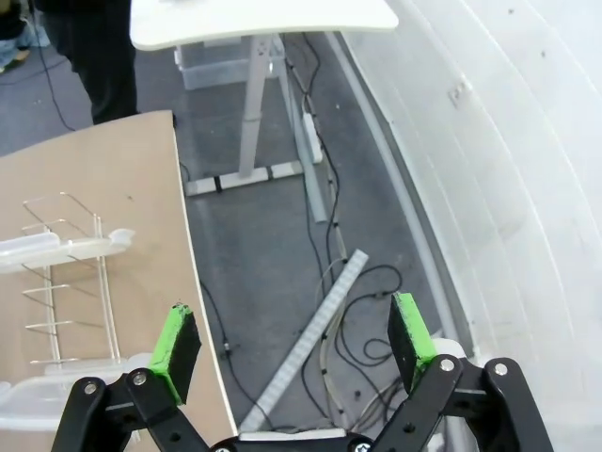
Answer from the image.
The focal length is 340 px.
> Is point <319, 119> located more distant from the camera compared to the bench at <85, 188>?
Yes.
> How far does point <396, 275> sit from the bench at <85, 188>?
About 1.25 m.
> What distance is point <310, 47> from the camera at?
About 1.78 m.
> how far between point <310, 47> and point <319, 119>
About 0.54 m.
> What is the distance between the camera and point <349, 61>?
About 1.76 m.
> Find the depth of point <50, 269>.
About 0.38 m.
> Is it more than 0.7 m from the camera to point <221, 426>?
No.
